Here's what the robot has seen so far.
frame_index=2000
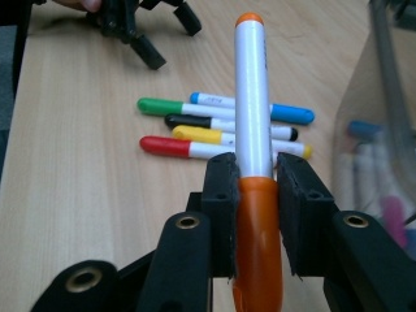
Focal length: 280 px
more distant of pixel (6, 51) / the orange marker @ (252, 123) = Pixel (6, 51)
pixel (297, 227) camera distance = 0.08 m
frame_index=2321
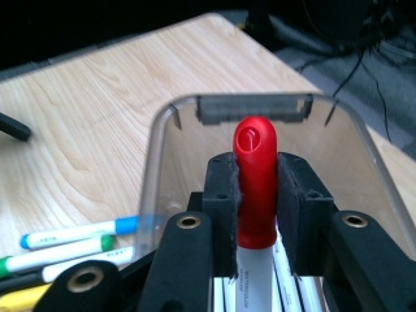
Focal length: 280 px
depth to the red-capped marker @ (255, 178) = 0.10 m
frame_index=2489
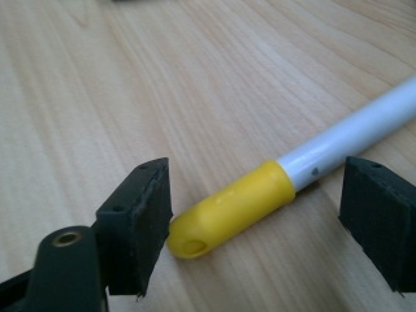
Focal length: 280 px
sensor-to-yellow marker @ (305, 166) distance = 0.10 m
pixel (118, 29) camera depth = 0.16 m
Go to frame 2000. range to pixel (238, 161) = 0.12 m
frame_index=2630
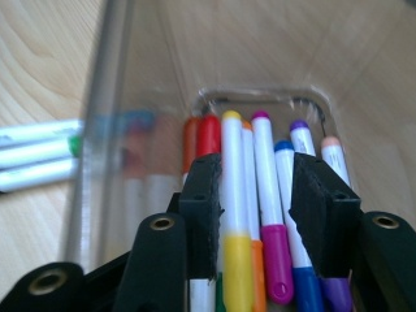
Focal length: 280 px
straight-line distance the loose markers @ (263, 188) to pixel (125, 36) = 0.13 m
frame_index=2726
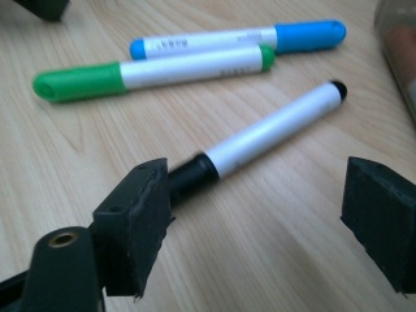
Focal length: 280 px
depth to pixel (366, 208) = 0.08 m
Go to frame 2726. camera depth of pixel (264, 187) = 0.14 m
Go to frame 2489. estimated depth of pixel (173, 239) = 0.10 m
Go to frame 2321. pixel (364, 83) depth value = 1.39 m
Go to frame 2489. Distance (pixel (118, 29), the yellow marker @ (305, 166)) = 0.13 m
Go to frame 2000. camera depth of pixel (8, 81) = 1.32 m
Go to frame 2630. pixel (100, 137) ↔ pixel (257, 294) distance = 0.13 m
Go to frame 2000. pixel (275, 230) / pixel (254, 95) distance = 0.07 m
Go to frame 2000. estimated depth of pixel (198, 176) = 0.26 m
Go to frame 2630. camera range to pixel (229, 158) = 0.19 m
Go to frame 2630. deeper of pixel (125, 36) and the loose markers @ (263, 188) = The loose markers @ (263, 188)
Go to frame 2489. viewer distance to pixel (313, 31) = 0.14 m
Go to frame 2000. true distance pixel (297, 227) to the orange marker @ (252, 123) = 0.06 m
